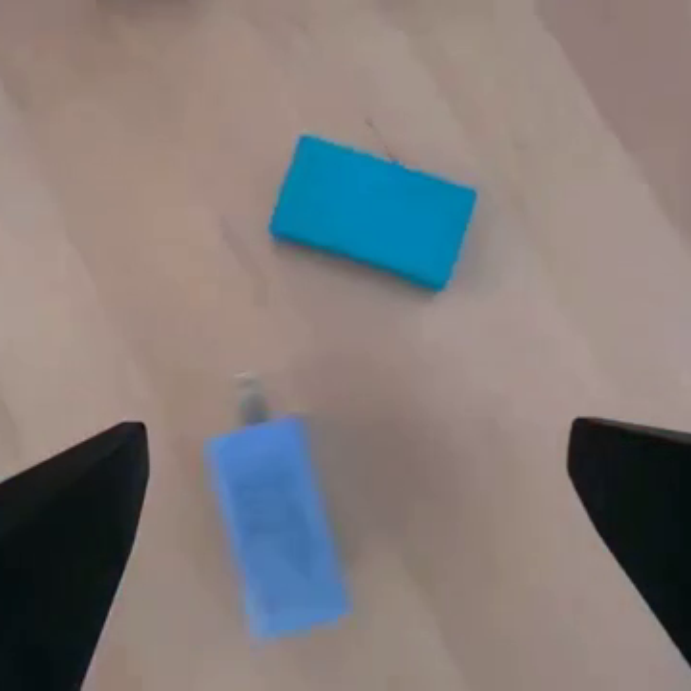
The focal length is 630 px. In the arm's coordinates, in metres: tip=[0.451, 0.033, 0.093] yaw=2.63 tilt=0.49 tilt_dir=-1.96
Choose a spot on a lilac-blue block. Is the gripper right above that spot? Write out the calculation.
Lilac-blue block: pixel (296, 597)
Going straight down, the gripper lands at: (360, 437)
Offset right in the picture ≈ -0.017 m
Offset up in the picture ≈ -0.041 m
Picture right, in the arm's axes = (cos(yaw), sin(yaw)) = (cos(2.63), sin(2.63)) = (-0.872, 0.490)
Picture up, in the arm's axes = (-sin(yaw), cos(yaw)) = (-0.490, -0.872)
Move = offset right × picture right + offset up × picture up = -0.017 × (-0.872, 0.490) + (-0.041) × (-0.490, -0.872) = (0.035, 0.027) m
Target = tip + move = (0.451, 0.033) + (0.035, 0.027) = (0.486, 0.060) m
Length of the move = √(0.035² + 0.027²) = 0.044 m
Lined up (within 0.02 m)? 0.044 ≥ 0.02, so no
